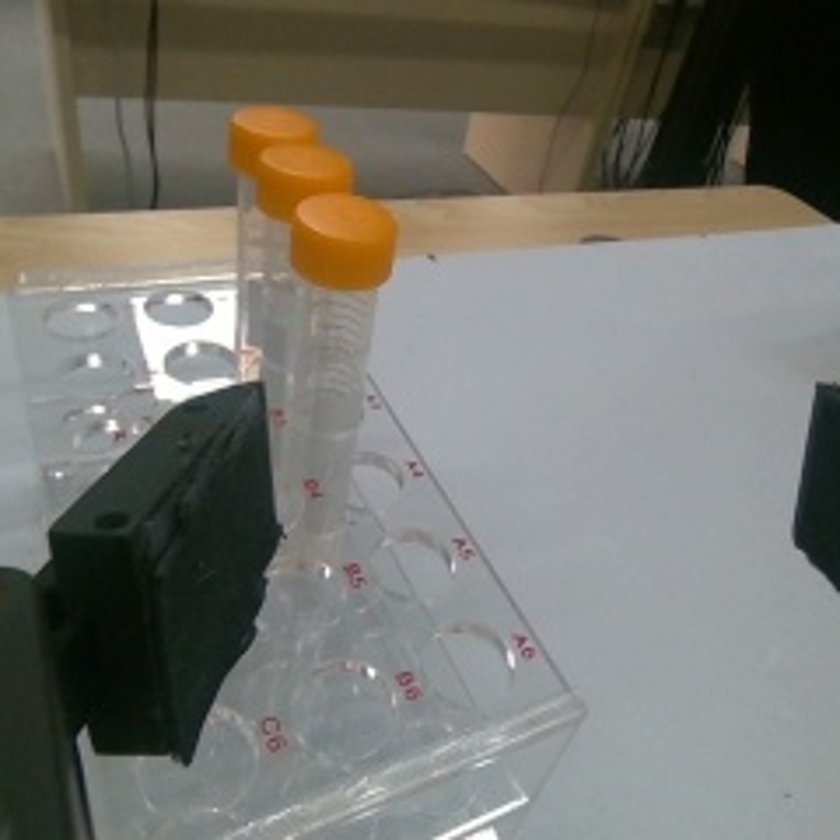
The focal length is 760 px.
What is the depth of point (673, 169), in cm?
148.6
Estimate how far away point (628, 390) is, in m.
0.339
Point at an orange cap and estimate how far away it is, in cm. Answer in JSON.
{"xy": [341, 243], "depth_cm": 14.2}
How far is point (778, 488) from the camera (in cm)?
30.7
